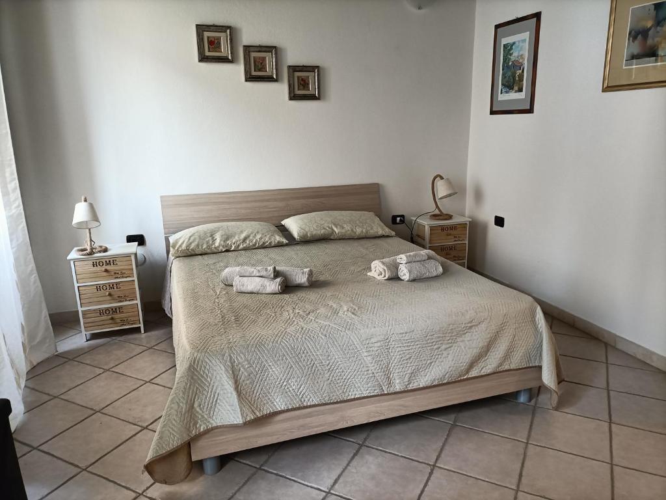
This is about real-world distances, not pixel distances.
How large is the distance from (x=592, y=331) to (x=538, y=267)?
62cm

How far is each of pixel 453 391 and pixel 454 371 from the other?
13 cm

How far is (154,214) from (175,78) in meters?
0.99

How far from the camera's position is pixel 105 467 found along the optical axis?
2088 millimetres

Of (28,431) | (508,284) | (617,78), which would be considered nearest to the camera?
(28,431)

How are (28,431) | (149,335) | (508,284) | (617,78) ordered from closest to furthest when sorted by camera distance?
(28,431) < (617,78) < (149,335) < (508,284)

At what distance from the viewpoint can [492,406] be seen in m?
2.48

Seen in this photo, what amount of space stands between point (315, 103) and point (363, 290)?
1.93 metres

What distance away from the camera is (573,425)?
232 cm

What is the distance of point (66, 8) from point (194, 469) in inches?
118

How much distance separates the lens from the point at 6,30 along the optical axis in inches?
124

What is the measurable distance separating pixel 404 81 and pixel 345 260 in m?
1.80

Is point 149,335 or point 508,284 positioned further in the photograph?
point 508,284

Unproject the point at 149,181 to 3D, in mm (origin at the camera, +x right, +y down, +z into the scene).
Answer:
(-1343, -497, 3621)

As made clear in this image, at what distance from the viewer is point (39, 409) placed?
2531mm

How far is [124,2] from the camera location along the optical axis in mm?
3348

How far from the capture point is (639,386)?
8.70 ft

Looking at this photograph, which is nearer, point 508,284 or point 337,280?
point 337,280

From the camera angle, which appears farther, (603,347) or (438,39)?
(438,39)

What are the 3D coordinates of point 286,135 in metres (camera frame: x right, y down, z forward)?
(-0.36, -0.89, 3.85)

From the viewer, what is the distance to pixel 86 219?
317cm

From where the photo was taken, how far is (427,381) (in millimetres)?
2186

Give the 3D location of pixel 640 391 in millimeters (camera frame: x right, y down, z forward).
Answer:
(1617, 743, 2602)
